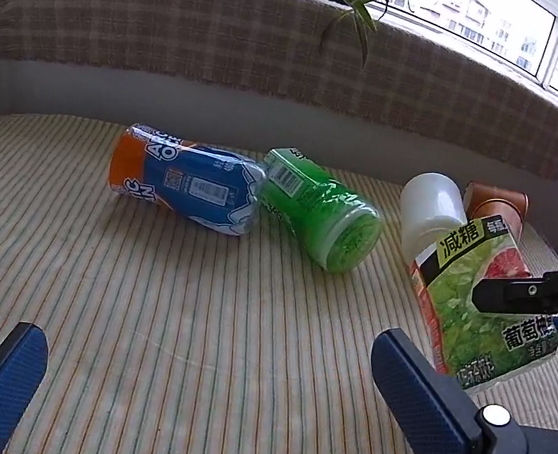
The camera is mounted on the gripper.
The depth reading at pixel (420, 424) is 82 millimetres.
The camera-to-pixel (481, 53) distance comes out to 1242 millimetres.
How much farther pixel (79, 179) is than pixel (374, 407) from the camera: 90 millimetres.
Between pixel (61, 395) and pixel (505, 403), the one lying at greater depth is pixel (505, 403).
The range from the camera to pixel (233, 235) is 323 millimetres.
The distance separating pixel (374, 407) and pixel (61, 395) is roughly 197 millimetres.
